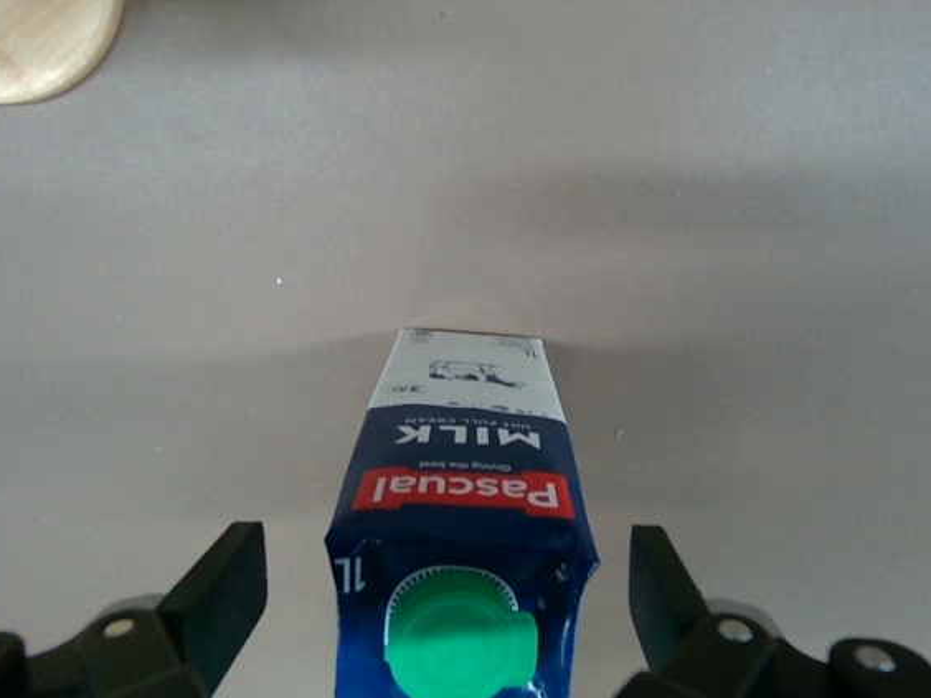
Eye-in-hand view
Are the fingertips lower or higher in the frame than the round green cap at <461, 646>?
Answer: higher
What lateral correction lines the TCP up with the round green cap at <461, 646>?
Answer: 0.4 cm to the right
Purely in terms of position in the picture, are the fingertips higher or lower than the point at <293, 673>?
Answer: higher
